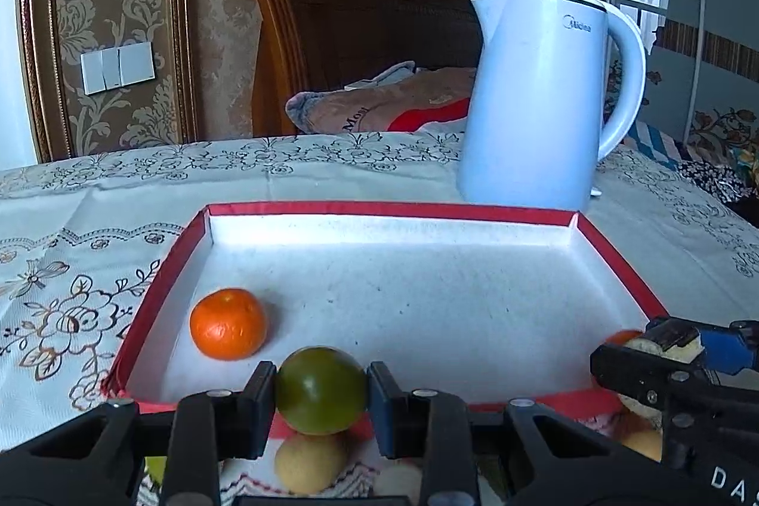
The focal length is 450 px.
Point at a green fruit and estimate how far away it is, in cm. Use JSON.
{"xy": [320, 383], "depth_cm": 13.6}
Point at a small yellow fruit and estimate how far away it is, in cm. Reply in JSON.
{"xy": [307, 464], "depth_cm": 16.6}
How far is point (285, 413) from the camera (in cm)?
14.0
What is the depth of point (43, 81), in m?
0.69
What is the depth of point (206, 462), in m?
0.07
